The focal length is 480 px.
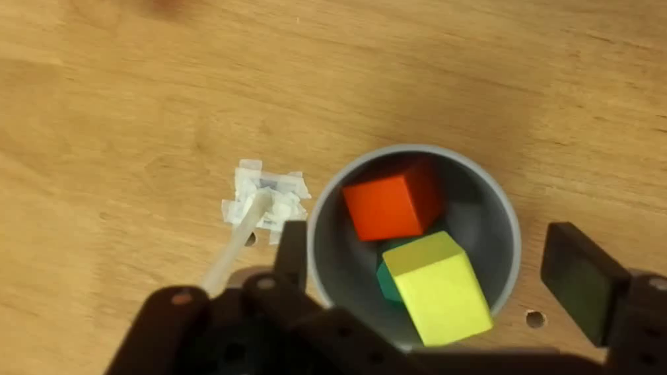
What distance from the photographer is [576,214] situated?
0.784 feet

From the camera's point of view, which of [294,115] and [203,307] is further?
[294,115]

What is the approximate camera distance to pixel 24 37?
0.875 ft

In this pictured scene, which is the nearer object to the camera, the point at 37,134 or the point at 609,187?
the point at 609,187

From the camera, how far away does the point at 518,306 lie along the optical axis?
0.827 feet

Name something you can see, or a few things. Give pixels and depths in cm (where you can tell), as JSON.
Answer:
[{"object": "green block", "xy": [388, 284]}, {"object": "yellow block", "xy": [444, 300], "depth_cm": 19.1}, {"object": "red block", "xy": [384, 212], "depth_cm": 21.2}]

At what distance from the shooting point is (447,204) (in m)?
0.246

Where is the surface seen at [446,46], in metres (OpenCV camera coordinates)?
(0.055, -0.068, 0.234)

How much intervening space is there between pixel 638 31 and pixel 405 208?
13.5 cm

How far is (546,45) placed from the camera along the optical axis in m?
0.227

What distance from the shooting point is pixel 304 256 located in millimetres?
134

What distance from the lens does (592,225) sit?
0.239 metres

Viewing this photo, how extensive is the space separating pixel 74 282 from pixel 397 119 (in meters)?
0.214

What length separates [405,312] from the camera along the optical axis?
0.734ft

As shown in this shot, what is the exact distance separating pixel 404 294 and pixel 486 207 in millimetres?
69

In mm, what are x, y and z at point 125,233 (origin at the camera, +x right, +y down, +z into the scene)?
(-120, 26, 280)

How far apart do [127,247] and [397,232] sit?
0.533 ft
